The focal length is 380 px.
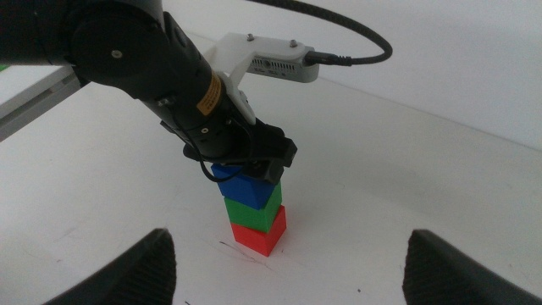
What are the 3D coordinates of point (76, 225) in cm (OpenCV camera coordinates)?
(-26.5, 10.0, 54.0)

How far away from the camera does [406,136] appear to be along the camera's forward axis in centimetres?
60.6

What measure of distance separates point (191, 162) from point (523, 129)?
0.500 meters

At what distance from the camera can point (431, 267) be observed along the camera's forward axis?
101 mm

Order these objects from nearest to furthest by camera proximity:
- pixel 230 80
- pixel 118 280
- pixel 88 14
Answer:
pixel 118 280 < pixel 88 14 < pixel 230 80

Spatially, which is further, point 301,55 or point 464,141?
point 464,141

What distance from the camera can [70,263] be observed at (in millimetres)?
499

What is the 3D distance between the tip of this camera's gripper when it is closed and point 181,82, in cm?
15.8

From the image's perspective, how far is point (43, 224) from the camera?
547mm

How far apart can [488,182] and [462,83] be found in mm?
152

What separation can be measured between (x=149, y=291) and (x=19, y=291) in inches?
19.37

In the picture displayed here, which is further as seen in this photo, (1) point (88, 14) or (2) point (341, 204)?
(2) point (341, 204)

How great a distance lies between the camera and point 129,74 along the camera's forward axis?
21.9 centimetres

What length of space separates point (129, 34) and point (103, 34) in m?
0.013

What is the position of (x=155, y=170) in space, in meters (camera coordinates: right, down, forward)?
(-0.172, 0.026, 0.600)

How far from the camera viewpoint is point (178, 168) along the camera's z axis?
1.966ft

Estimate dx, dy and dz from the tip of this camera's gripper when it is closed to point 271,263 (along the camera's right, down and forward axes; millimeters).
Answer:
(0, 103, 356)

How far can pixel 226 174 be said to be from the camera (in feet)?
1.206

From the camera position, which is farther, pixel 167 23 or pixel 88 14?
pixel 167 23

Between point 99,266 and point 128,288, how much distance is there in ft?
1.515

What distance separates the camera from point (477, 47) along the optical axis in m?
0.530

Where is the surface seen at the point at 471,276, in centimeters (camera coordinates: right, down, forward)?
(4.7, 2.8, 8.7)

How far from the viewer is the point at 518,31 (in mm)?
486

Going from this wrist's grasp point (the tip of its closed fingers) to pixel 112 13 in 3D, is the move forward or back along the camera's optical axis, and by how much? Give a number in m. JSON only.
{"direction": "forward", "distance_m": 0.080}

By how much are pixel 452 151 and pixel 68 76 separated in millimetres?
771

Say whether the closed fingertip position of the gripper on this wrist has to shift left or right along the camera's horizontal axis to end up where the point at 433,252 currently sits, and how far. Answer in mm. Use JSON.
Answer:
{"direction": "right", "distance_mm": 37}

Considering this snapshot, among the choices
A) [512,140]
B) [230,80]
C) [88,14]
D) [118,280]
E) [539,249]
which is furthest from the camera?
[512,140]
